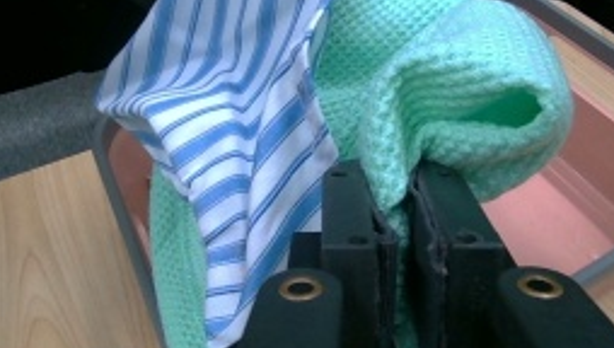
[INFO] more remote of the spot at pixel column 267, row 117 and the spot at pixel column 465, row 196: the spot at pixel column 267, row 117
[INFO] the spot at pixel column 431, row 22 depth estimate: 4.8 in
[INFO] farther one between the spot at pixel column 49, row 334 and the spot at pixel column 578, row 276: the spot at pixel column 49, row 334
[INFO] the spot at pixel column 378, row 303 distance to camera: 3.2 in
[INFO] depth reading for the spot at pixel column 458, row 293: 3.0 in
